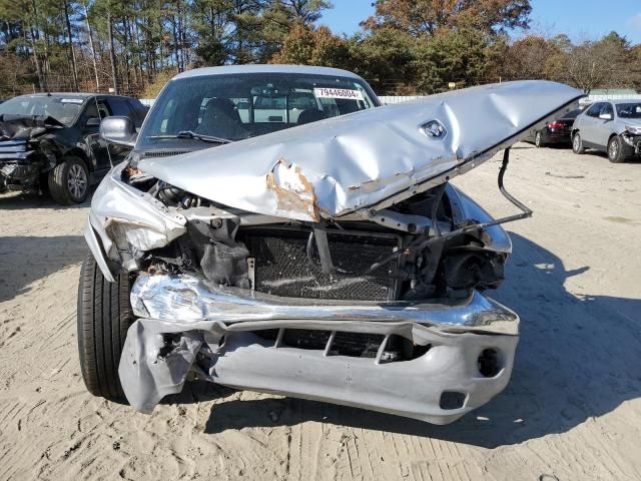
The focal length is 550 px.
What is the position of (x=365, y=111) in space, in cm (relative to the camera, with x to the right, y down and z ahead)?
(24, -71, 301)

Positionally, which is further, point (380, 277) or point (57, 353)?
point (57, 353)

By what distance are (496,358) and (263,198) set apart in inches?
49.1

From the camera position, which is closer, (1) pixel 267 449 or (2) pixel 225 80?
(1) pixel 267 449

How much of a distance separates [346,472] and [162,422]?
1.05 meters

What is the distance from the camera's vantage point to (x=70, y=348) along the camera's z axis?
3.79m

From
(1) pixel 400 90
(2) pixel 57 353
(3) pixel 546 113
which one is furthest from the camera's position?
(1) pixel 400 90

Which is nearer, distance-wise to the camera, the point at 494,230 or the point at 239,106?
the point at 494,230

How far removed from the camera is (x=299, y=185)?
7.13ft

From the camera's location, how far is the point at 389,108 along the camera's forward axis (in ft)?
9.28

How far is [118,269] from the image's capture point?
267cm

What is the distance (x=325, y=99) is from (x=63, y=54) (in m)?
46.5

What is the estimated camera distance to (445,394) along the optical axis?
2.43 metres

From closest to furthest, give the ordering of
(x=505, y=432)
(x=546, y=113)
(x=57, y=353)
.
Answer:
(x=546, y=113) → (x=505, y=432) → (x=57, y=353)

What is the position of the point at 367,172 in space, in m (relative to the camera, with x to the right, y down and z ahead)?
(0.19, -0.27, 2.21)

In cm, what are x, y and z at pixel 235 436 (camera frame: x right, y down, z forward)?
(-44, 101, 283)

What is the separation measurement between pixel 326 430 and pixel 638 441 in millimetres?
1625

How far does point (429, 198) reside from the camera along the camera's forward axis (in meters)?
2.77

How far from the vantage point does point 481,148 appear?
91.7 inches

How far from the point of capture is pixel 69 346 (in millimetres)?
3816

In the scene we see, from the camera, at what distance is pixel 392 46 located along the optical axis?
120 ft

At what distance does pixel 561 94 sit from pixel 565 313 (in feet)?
7.87

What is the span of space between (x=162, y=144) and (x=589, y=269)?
434cm
